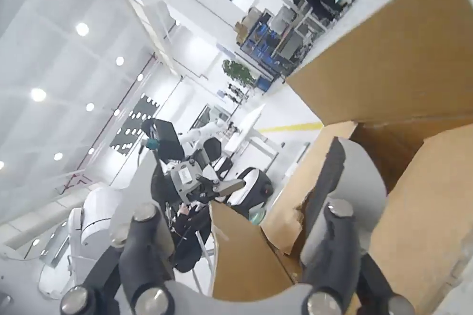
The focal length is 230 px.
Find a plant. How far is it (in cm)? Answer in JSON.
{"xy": [236, 71], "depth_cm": 695.7}
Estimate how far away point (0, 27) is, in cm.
357.5
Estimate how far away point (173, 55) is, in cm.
775.1
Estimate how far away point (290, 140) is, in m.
2.963
